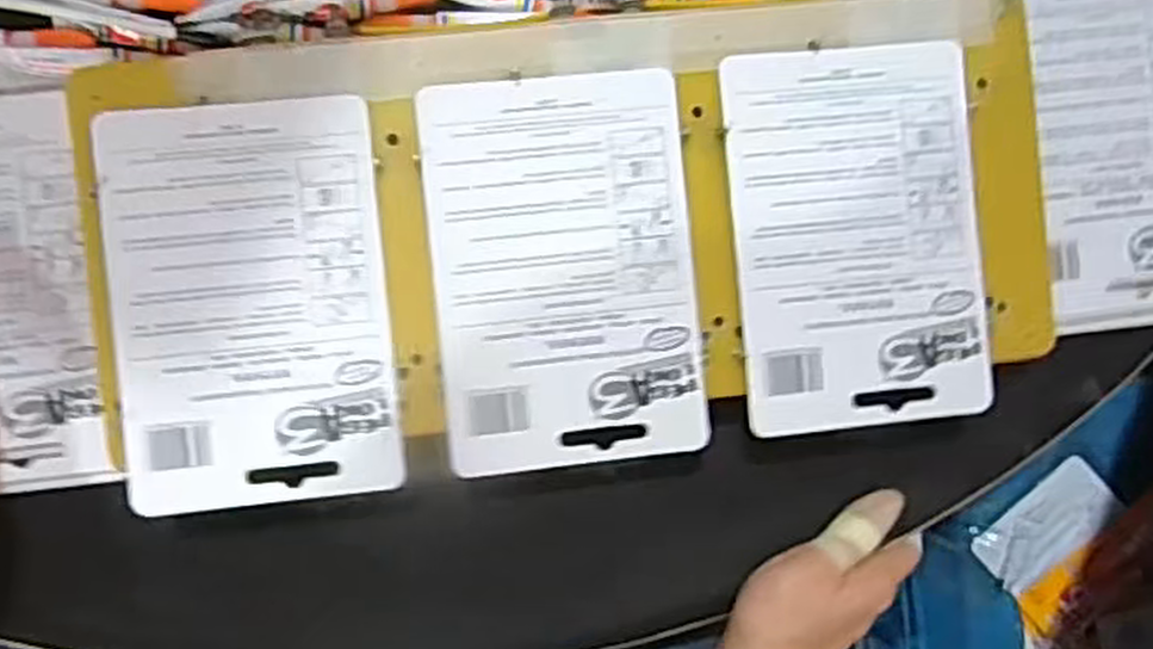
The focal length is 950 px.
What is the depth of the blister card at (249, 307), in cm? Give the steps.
Endpoints: (227, 102), (269, 505)
Actual span ≈ 16.6 cm
Span in pixels = √((269 - 227)² + (505 - 102)²) = 405 px
Distance = focal length · actual span / span in pixels = 950 · 16.6 / 405 = 38.9 cm
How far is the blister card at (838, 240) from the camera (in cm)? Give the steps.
Endpoints: (846, 47), (878, 426)
Actual span ≈ 16.5 cm
Span in pixels = √((878 - 846)² + (426 - 47)²) = 380 px
Distance = focal length · actual span / span in pixels = 950 · 16.5 / 380 = 41.2 cm
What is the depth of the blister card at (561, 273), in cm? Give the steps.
Endpoints: (544, 76), (581, 465)
Actual span ≈ 16.5 cm
Span in pixels = √((581 - 544)² + (465 - 76)²) = 391 px
Distance = focal length · actual span / span in pixels = 950 · 16.5 / 391 = 40.1 cm
